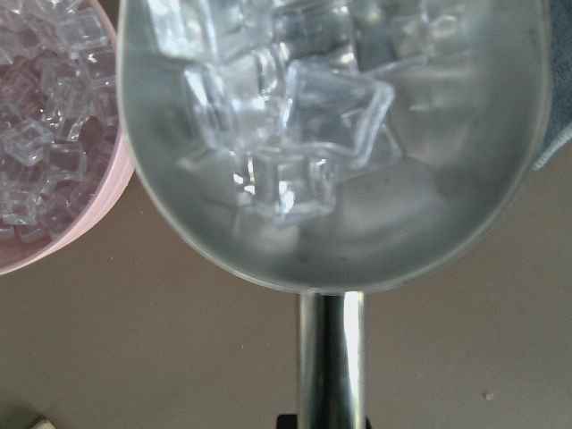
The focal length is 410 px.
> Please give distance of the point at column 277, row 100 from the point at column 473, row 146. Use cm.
5.2 cm
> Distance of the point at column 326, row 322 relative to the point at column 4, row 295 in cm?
34.0 cm
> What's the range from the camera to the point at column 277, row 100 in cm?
11.0 cm
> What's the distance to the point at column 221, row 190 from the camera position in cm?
10.6 cm
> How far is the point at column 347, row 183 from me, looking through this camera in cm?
10.7 cm
